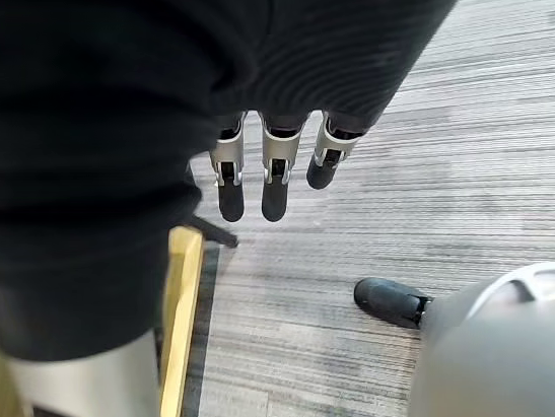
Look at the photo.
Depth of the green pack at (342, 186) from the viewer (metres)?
I can't find the green pack in this picture.

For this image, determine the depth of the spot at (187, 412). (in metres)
approximately 0.559 m

